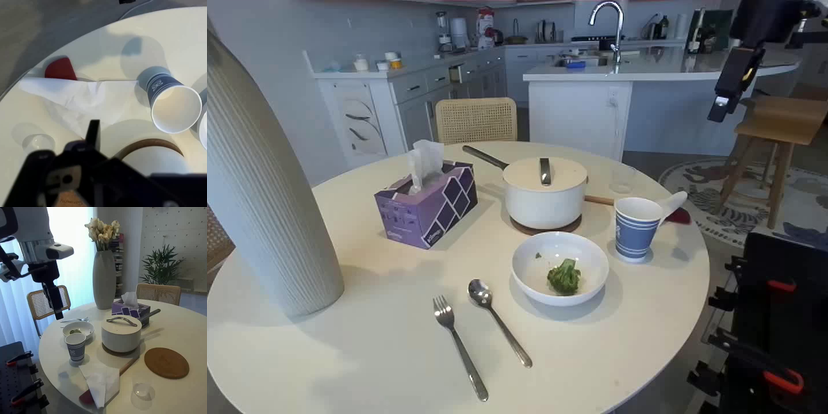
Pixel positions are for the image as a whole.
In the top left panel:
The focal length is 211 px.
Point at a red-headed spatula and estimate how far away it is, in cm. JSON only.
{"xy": [60, 69], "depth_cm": 40.8}
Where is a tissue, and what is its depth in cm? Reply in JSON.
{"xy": [87, 99], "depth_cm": 45.5}
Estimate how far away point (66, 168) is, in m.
0.111
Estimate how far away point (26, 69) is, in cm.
117.9
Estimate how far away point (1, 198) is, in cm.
57.1
